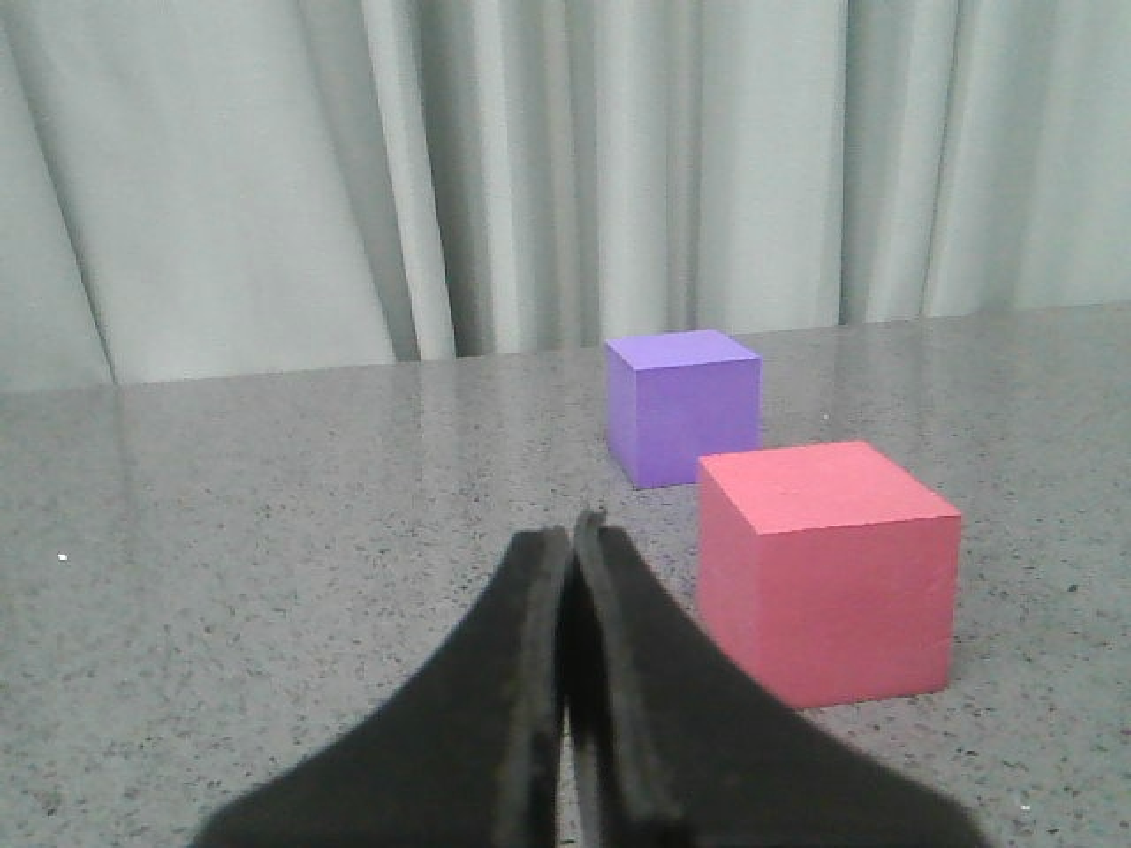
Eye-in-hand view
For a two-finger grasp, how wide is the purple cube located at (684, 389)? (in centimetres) 7.6 cm.
